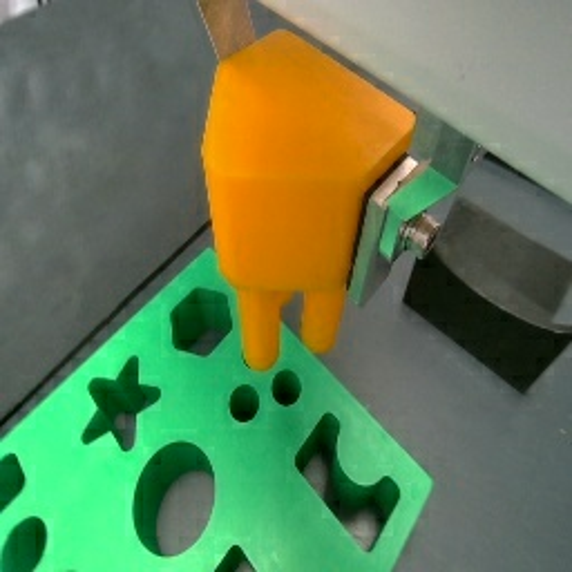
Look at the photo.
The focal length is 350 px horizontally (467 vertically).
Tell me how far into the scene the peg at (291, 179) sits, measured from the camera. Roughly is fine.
about 4 in
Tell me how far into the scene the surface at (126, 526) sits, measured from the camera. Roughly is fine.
about 8 in
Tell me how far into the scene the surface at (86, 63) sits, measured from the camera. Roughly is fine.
about 13 in
